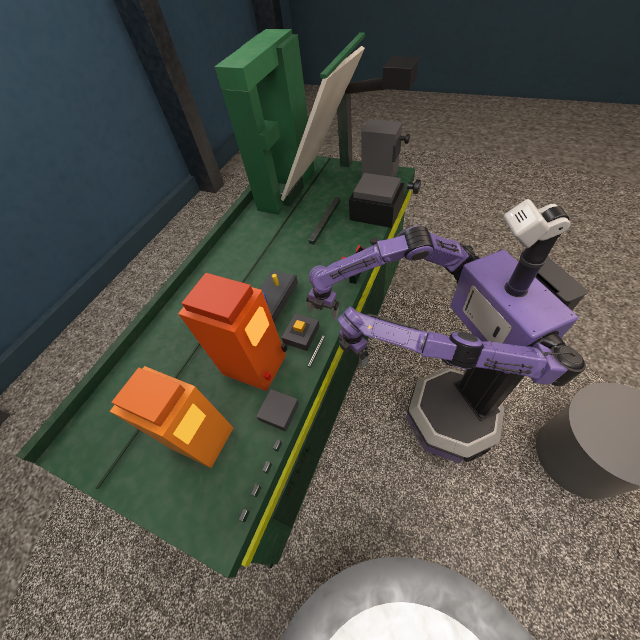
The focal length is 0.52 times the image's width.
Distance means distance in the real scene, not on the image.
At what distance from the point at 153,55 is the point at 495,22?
3774 millimetres

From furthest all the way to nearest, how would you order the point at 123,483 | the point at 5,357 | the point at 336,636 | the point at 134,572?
the point at 5,357 → the point at 134,572 → the point at 123,483 → the point at 336,636

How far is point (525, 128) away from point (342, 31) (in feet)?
8.933

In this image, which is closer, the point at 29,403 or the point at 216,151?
the point at 29,403

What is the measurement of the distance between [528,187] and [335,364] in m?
3.006

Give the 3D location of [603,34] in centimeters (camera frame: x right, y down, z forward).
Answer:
(304.2, -306.3, 369.3)

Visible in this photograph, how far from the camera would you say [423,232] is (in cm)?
106.6

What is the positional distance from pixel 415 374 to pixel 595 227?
2163 millimetres

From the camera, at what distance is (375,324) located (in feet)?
3.389

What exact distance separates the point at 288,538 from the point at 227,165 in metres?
3.946

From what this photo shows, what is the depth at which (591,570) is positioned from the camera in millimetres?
1654

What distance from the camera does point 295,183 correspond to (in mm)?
2083

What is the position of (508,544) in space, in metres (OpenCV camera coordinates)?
(0.956, 1.138, 1.745)

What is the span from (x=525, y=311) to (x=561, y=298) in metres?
0.152

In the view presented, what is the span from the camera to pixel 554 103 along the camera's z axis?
13.867ft

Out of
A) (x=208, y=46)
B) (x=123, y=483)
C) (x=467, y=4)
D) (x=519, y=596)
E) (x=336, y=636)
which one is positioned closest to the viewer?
(x=336, y=636)

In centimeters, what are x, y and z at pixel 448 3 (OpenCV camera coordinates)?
(148.7, -366.3, 398.4)

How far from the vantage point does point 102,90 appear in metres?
2.739

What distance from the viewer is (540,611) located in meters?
1.588

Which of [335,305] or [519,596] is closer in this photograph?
[335,305]

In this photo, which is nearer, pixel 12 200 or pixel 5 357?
pixel 12 200

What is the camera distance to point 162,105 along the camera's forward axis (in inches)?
125.79

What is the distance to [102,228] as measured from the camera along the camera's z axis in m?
3.043
